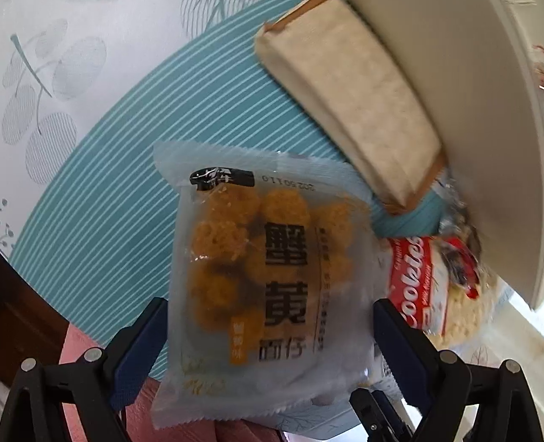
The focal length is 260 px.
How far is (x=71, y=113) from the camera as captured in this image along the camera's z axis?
0.088 metres

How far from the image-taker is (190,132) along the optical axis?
10.9 centimetres

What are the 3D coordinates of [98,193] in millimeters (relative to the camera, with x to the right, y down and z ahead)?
(-84, -14, 106)

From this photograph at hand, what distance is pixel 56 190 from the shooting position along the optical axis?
0.098 m

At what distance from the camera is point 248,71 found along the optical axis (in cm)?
10.3

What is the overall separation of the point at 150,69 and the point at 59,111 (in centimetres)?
5.0

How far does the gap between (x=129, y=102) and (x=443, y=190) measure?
0.190 meters

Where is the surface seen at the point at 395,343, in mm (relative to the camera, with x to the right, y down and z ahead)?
(48, 47, 85)

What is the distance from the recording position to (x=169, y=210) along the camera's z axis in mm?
119

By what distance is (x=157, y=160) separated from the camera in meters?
0.110

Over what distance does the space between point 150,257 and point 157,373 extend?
3.91 inches

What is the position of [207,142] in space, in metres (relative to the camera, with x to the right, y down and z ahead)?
(-0.029, -0.036, 0.112)

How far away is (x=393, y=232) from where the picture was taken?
155 millimetres

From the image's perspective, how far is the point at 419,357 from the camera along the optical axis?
0.067 m

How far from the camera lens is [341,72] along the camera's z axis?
0.338 feet

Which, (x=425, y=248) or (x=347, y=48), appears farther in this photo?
(x=425, y=248)

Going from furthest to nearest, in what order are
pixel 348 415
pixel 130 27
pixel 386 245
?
1. pixel 348 415
2. pixel 386 245
3. pixel 130 27

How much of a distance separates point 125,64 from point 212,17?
44mm

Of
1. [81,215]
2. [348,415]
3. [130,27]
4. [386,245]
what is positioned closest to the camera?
[130,27]

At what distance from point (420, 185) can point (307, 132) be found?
7.4 cm

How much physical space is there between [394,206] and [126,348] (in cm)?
14.8

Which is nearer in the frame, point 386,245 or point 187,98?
point 187,98

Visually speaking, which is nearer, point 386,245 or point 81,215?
point 81,215
